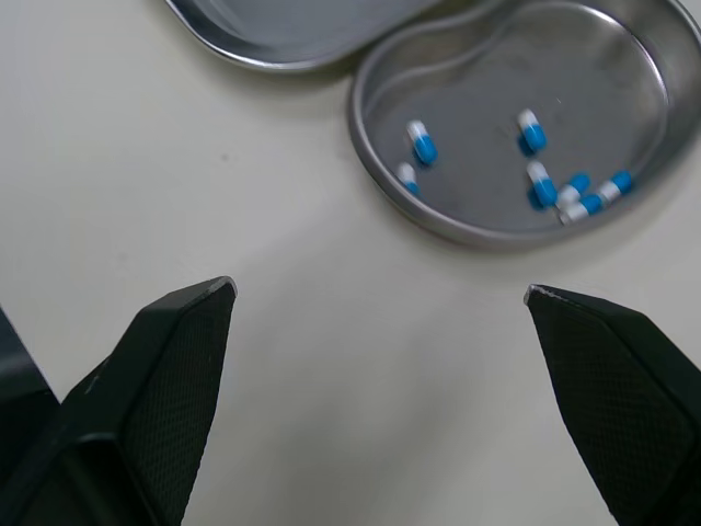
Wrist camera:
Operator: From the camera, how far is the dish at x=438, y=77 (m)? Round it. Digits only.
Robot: 0.20
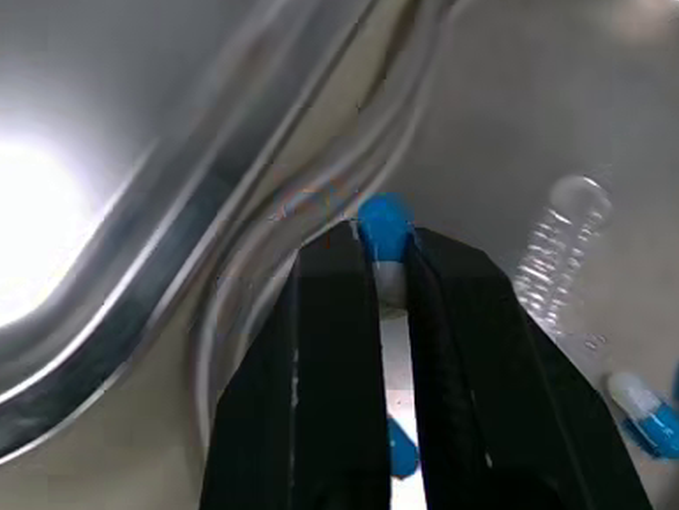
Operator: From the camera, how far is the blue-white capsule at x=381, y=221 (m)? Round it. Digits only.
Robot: 0.10
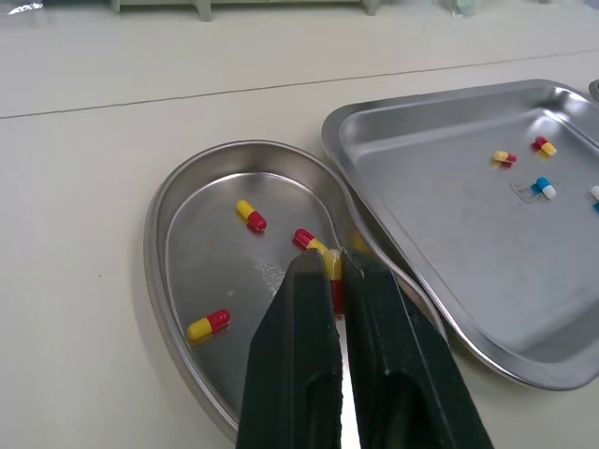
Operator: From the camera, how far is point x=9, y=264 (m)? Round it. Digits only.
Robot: 0.16
